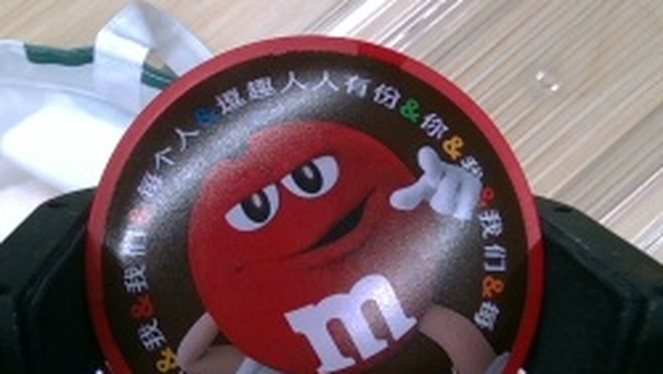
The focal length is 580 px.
I need the actual distance from pixel [314, 290] to pixel [348, 359], not the on-screen one. [m] Round it. Number only.
Answer:
0.01
Give the depth of the round red tin @ [314, 261] relative to the camera. [m] Round it. Number only. Answer 'NOT_FOUND' if you can't see it.
Answer:
0.08
Determine the distance from pixel [9, 210] to pixel [147, 173]. [m] Round it. Number only.
Answer:
0.25
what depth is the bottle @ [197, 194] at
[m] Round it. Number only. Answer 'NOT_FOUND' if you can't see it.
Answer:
NOT_FOUND
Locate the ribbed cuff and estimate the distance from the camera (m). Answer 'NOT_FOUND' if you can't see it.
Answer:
NOT_FOUND
